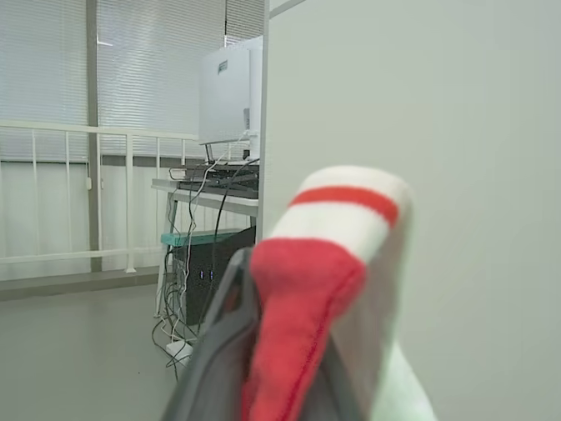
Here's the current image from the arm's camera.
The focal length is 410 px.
### whats closer to the camera the spot at 47,409 or the spot at 40,210
Answer in a sentence.
I'd say the spot at 47,409.

### whats closer to the camera the spot at 122,367 or the spot at 433,24
Answer in a sentence.
I'd say the spot at 433,24.

### whats closer to the camera the spot at 161,41 or the spot at 47,23
Answer in a sentence.
I'd say the spot at 47,23.

### What's the depth of the spot at 418,327 in this frame? Tell me briefly.
Close to 72 cm.

